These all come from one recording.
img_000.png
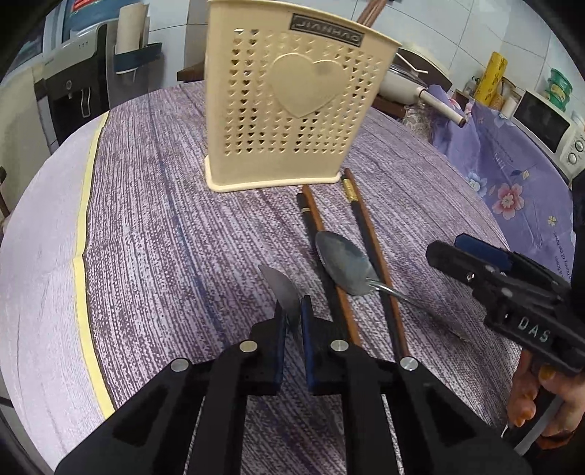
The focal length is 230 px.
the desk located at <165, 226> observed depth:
148 millimetres.
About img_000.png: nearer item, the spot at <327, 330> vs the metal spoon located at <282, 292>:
The spot at <327, 330>.
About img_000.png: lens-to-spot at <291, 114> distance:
142 millimetres.
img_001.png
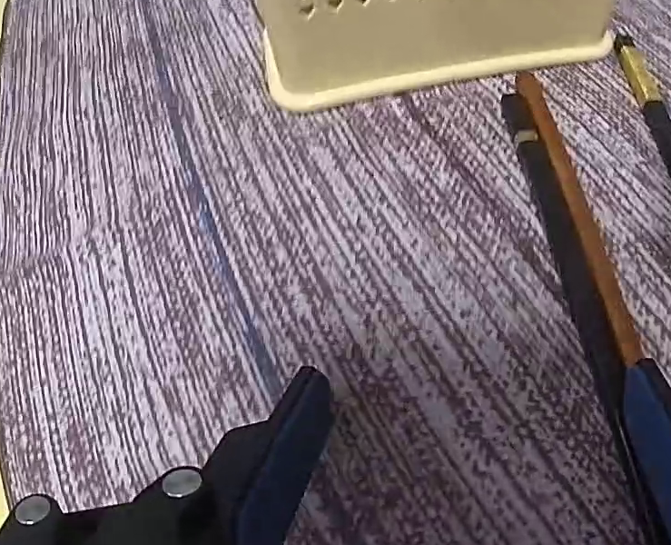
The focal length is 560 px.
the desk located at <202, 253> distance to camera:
158 millimetres.
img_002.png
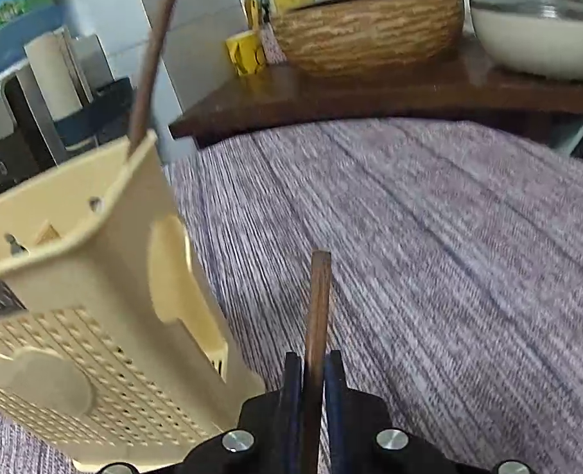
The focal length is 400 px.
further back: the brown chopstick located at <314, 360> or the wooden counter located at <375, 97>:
The wooden counter.
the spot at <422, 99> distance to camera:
558 millimetres.
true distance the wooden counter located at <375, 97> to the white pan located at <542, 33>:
284 millimetres.
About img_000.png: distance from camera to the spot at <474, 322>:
150 millimetres.
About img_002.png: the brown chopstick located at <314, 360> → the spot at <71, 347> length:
81 millimetres.
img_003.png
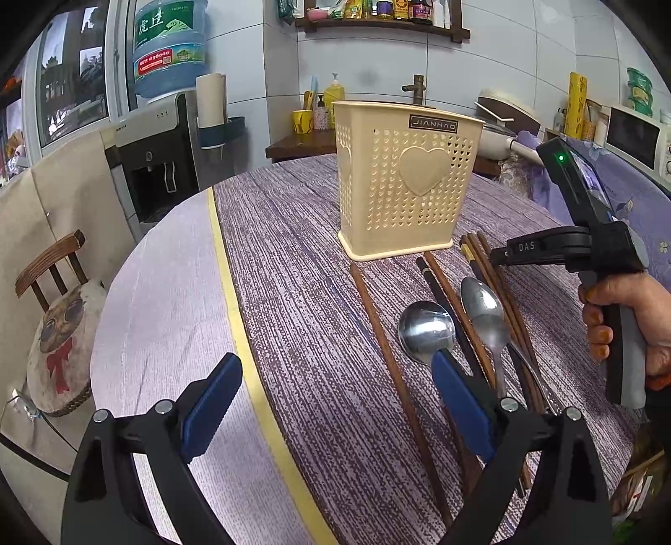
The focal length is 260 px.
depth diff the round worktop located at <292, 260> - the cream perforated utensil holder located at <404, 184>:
46 millimetres.
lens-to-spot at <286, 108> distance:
850 millimetres.
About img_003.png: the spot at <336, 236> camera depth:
299 millimetres.
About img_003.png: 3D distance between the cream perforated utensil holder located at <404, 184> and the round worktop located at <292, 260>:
134 millimetres.
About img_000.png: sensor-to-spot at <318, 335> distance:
81 millimetres.
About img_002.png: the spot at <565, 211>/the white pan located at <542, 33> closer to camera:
The spot at <565, 211>.
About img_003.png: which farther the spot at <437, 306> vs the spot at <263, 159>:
The spot at <263, 159>.
